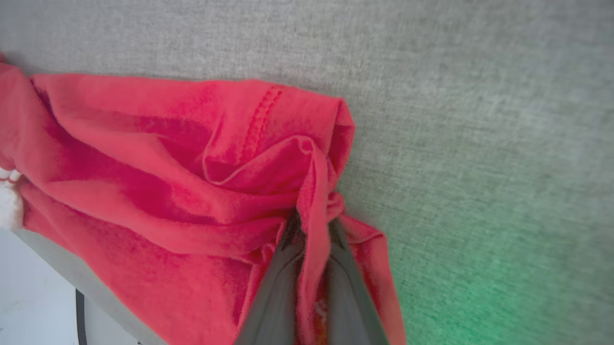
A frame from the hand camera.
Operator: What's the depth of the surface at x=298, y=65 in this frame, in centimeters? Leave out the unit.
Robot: 8.8
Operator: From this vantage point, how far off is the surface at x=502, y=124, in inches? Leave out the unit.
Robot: 2.7
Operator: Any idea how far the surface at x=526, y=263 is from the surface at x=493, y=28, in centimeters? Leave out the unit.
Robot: 7.2
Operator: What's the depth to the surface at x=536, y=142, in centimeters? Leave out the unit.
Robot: 6.6
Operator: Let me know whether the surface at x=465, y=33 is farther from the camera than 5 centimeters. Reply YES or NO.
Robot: YES
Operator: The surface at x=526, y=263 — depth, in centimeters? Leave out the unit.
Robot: 7.0
